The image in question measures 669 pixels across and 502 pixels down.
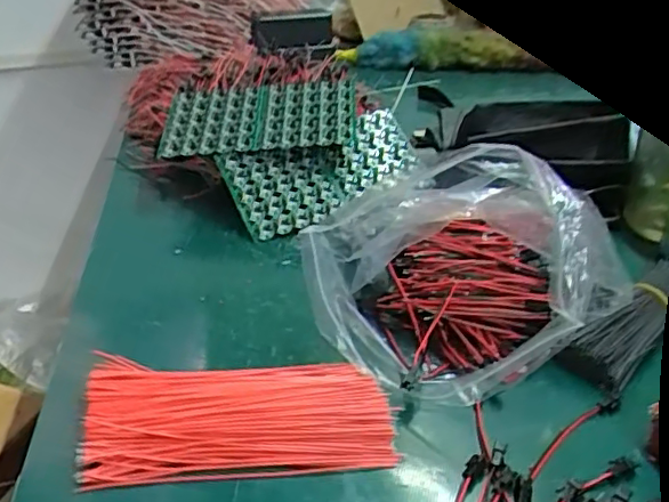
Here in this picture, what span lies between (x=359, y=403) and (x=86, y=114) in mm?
1002

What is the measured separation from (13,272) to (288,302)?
1.102 metres

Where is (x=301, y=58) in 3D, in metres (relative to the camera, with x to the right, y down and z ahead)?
(-0.035, -0.209, 0.720)

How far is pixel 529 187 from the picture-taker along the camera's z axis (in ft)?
1.394

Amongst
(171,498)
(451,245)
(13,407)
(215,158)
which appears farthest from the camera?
(13,407)

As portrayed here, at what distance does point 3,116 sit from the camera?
4.319 ft

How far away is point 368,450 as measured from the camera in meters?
0.384

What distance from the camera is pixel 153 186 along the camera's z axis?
75.6 cm

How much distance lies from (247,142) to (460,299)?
292mm

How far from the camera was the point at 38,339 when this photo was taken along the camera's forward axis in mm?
1450

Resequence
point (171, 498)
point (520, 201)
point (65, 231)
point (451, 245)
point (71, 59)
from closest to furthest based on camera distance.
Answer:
point (171, 498) → point (520, 201) → point (451, 245) → point (71, 59) → point (65, 231)

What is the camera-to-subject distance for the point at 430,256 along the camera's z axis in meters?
0.496

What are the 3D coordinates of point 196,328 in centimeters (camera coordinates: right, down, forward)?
(-14.6, 8.2, 70.5)

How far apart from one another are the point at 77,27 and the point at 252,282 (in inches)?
29.14

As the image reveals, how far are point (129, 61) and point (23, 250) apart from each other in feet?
1.832

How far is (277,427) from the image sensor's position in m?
0.388

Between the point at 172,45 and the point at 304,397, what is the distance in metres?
0.863

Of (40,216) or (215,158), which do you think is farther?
(40,216)

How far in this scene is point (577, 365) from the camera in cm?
44.1

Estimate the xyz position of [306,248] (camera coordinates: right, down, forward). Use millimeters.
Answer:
(-25, -3, 585)

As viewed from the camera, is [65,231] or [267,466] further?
[65,231]

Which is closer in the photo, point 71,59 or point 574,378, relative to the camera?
point 574,378

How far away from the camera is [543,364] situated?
1.457 feet
